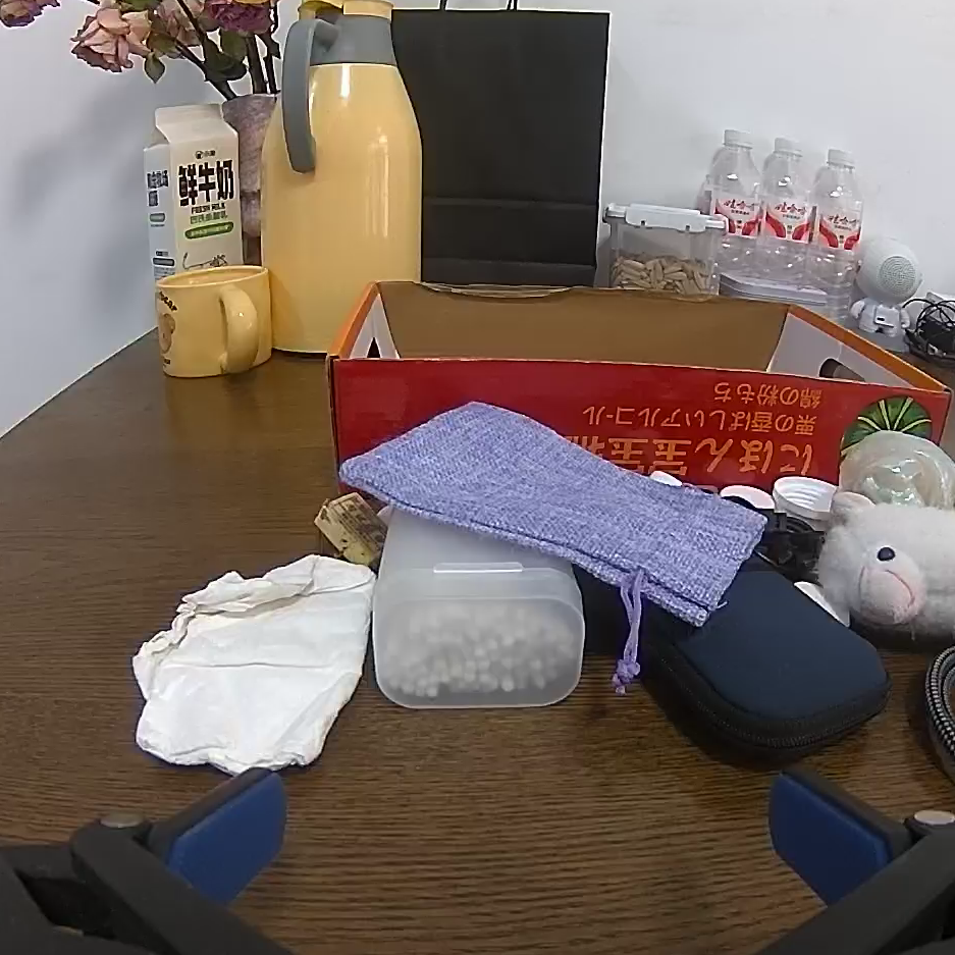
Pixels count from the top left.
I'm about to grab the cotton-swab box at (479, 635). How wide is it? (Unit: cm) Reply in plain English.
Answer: The real width of the cotton-swab box at (479, 635) is roughly 6.4 cm.
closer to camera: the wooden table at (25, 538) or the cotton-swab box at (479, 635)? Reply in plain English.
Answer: Between the wooden table at (25, 538) and the cotton-swab box at (479, 635), the one closer to the camera is the cotton-swab box.
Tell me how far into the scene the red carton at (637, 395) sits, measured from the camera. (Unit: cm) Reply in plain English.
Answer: From the lens, the red carton at (637, 395) is about 35.1 cm away.
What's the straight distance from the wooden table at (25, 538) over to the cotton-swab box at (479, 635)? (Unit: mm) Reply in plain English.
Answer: The wooden table at (25, 538) and the cotton-swab box at (479, 635) sit about 263 mm from each other.
